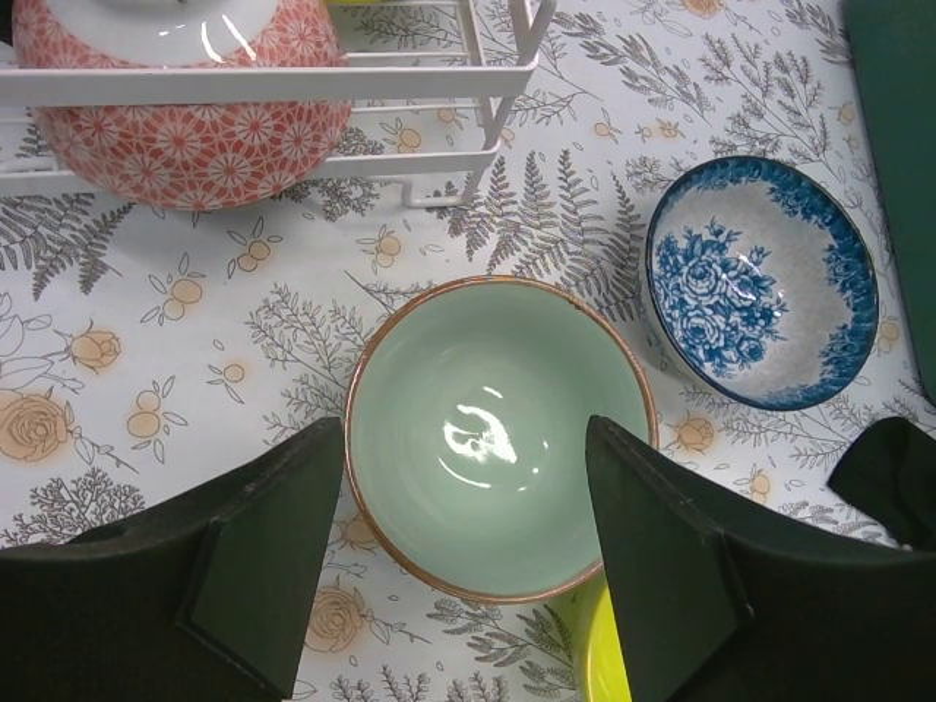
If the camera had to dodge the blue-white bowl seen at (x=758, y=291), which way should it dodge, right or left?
left
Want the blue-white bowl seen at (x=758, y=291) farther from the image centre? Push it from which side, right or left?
left
